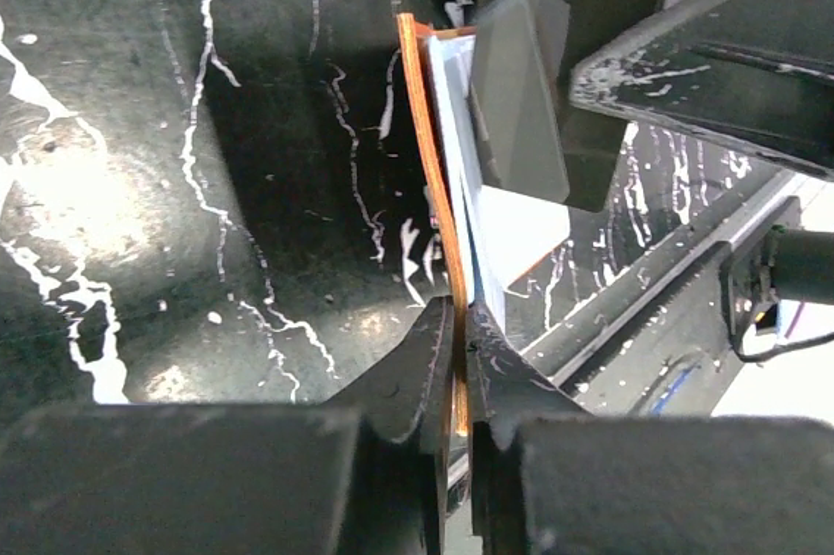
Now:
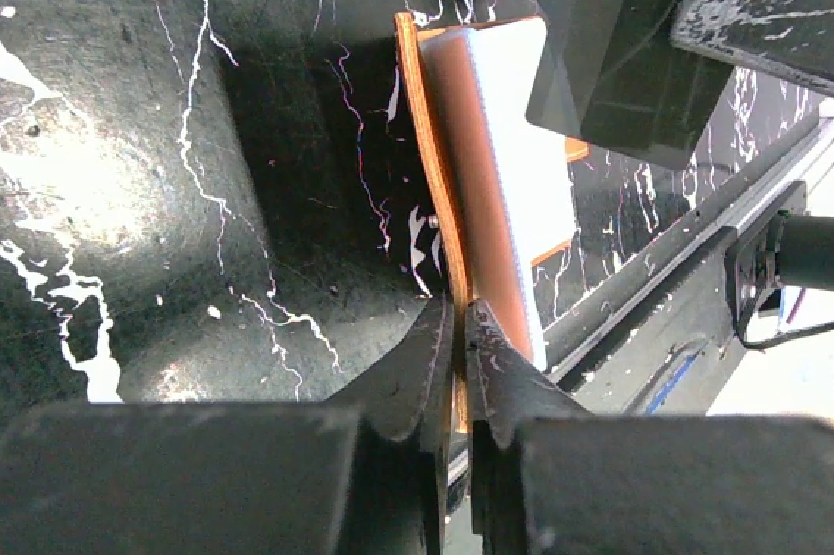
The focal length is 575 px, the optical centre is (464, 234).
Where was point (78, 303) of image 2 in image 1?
[87, 307]
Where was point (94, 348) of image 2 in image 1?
[101, 350]
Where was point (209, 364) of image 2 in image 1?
[209, 367]
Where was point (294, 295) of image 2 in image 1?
[291, 303]
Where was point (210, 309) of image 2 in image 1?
[211, 314]
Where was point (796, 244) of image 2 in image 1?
[789, 258]
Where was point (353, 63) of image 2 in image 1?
[347, 83]
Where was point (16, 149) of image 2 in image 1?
[34, 163]
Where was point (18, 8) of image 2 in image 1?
[39, 35]
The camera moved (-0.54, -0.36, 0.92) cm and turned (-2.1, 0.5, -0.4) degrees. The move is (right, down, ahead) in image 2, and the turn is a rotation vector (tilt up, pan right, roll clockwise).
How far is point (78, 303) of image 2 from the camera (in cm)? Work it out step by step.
Match in image 1: (87, 307)
Lens distortion: small
Corrected for the turn = (87, 307) rotated by (2.1, -0.5, 0.4) degrees = (81, 283)
Disparity in y = 283 - 303 = -20 px
Pixels from centre = 283 - 234 = 49 px
Depth = (focal length * move down - pixels from centre * move ahead) / disparity = (575 * (-0.36) - 49 * 0.92) / (-20) = (-207 - 45.08) / (-20) = -252.08 / (-20) = 12.6 cm
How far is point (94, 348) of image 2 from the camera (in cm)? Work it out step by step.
Match in image 1: (101, 350)
Lens distortion: small
Corrected for the turn = (101, 350) rotated by (2.1, -0.5, 0.4) degrees = (96, 326)
Disparity in y = 326 - 348 = -22 px
Pixels from centre = 326 - 234 = 92 px
Depth = (focal length * move down - pixels from centre * move ahead) / disparity = (575 * (-0.36) - 92 * 0.92) / (-22) = (-207 - 84.64) / (-22) = -291.64 / (-22) = 13.3 cm
